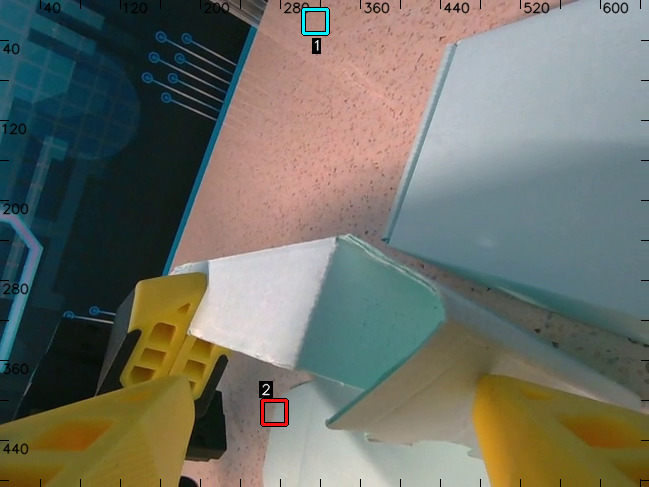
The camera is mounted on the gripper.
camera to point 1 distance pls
Looking through the camera, point 1 is about 0.454m away.

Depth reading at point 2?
The distance between the lens and point 2 is 0.303m.

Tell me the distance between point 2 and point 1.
Point 2 and point 1 are 0.416m apart.

